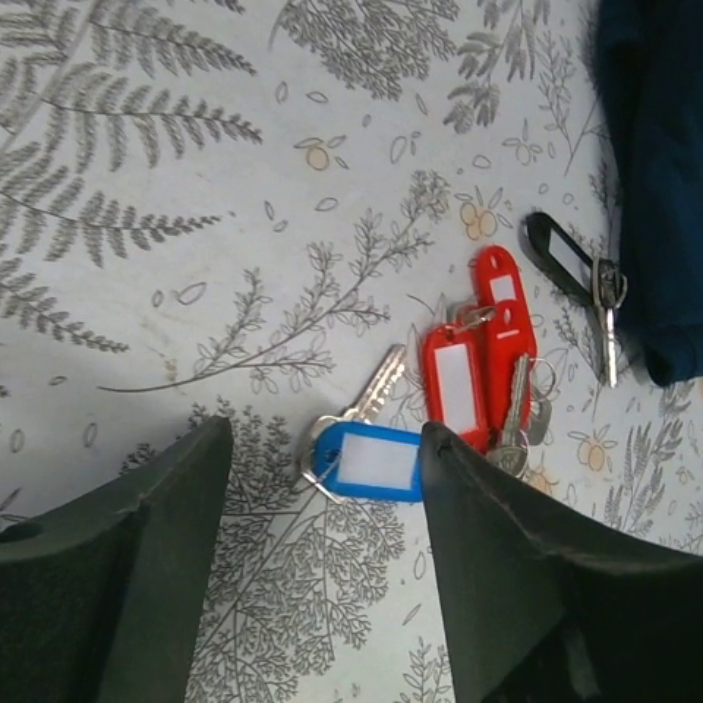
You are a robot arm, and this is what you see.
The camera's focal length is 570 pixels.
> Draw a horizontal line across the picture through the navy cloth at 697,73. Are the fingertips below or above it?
Below
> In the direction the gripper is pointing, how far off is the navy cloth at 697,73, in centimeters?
15.4cm
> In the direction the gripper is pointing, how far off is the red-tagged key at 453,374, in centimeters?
3.6cm
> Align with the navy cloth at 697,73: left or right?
Right
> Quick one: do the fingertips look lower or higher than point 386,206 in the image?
Lower
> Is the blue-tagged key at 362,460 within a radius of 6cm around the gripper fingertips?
Yes
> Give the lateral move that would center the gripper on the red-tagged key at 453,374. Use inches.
1.7in to the right
